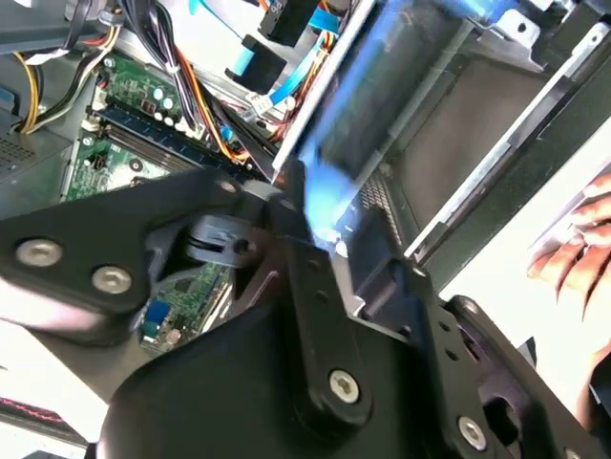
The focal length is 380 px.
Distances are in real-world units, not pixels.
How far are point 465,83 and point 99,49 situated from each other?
269 mm

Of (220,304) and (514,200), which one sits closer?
(514,200)

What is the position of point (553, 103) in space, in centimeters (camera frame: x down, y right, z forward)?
(-5.0, 10.0, 15.1)

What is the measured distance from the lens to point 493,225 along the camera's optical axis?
173 mm

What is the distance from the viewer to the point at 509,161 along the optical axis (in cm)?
16.1

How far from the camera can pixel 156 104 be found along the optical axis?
305mm

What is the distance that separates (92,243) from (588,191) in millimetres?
416

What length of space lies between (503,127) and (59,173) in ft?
1.168

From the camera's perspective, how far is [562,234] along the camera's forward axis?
374 mm

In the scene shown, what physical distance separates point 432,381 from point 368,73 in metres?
0.130

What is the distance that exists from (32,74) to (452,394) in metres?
0.333

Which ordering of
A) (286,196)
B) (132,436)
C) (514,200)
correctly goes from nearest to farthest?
(132,436) → (286,196) → (514,200)

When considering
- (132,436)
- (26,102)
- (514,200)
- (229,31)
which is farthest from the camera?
(26,102)

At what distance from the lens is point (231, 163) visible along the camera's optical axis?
32.0cm

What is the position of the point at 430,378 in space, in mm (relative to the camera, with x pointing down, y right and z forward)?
(30, 25, 76)

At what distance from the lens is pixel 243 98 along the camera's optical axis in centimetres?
31.7

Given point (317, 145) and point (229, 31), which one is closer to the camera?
point (317, 145)

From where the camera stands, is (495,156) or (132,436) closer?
(132,436)

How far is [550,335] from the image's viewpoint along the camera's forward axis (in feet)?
1.296

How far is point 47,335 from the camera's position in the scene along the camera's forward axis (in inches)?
2.45

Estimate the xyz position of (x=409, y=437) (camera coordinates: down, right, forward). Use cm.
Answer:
(3.8, 1.9, 6.8)

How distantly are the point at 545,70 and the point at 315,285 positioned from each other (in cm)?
15.2

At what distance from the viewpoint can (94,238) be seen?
71mm
